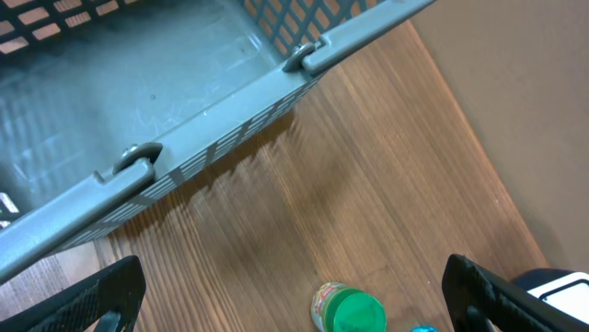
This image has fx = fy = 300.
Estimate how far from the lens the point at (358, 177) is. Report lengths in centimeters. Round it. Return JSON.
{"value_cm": 47}
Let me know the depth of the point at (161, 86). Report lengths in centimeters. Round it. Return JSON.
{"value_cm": 39}
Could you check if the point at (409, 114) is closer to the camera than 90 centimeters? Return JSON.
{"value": true}
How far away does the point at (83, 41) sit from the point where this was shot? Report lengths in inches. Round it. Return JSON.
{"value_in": 14}
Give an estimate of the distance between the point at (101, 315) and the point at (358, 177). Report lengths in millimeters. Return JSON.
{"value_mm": 419}
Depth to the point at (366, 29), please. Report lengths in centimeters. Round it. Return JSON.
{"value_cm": 17}
